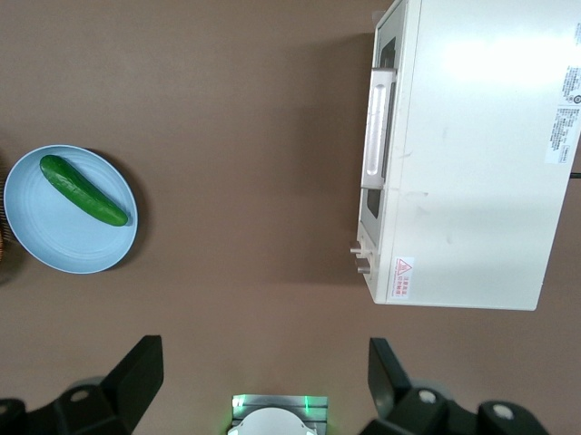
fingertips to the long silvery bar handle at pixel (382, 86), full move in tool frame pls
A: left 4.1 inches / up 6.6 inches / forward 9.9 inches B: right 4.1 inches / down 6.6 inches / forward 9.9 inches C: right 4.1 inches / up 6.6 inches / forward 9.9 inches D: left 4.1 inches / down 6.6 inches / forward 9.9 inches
C
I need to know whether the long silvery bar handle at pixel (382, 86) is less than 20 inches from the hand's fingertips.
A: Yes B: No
A
